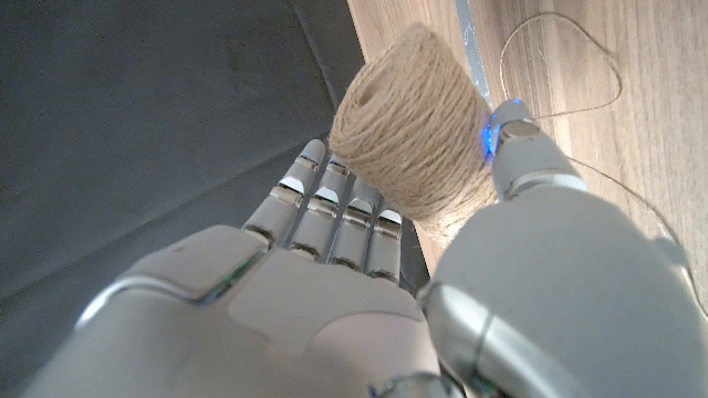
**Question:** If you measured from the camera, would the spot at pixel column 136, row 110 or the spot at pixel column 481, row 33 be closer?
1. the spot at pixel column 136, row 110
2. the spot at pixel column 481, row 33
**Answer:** 2. the spot at pixel column 481, row 33

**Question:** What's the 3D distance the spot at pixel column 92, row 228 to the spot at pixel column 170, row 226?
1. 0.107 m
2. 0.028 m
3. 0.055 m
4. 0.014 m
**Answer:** 1. 0.107 m

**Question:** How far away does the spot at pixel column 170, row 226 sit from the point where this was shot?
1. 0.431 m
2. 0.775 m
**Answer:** 1. 0.431 m

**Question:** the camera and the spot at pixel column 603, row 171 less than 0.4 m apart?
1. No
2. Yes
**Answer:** 2. Yes

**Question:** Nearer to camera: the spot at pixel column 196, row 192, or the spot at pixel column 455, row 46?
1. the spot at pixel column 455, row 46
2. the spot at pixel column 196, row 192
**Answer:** 1. the spot at pixel column 455, row 46

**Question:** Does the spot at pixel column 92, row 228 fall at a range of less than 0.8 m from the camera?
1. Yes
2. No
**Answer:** 1. Yes

